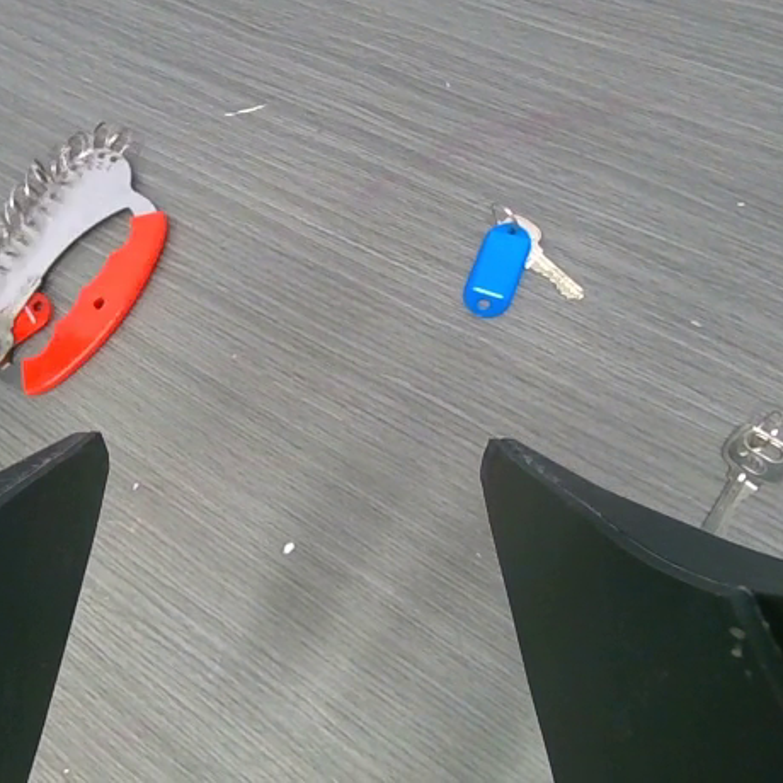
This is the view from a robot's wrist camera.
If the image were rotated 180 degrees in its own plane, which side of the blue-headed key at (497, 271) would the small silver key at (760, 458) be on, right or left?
Left.
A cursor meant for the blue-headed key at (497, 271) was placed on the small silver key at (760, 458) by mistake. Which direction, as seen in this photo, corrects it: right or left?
Left.
